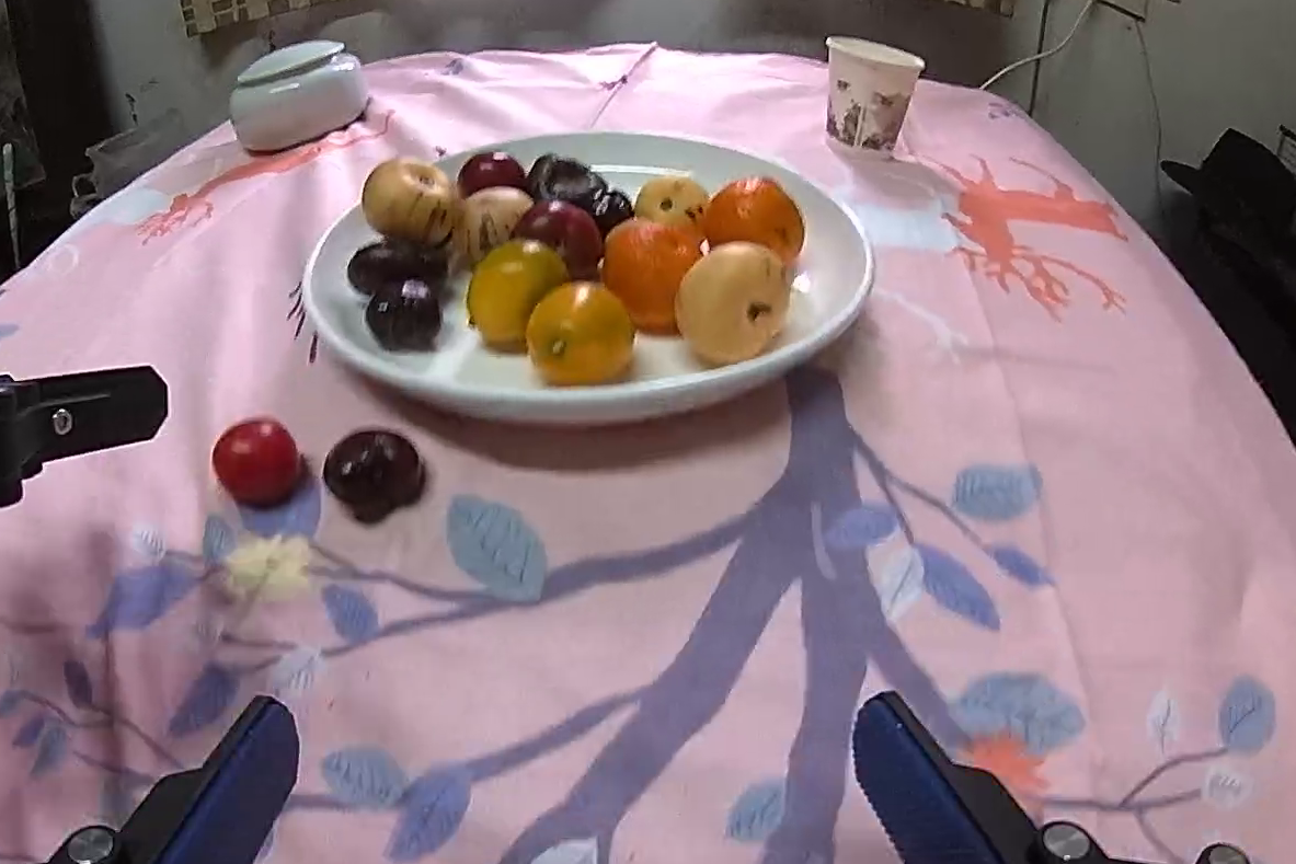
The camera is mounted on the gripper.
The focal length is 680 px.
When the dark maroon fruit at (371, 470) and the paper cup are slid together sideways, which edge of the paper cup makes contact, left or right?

left

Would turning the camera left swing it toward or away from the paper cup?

away from

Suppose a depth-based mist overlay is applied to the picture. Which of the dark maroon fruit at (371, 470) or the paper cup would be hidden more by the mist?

the paper cup

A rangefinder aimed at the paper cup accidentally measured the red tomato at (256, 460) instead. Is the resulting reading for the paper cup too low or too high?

too low

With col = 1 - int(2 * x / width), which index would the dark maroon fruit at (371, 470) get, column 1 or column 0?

column 1

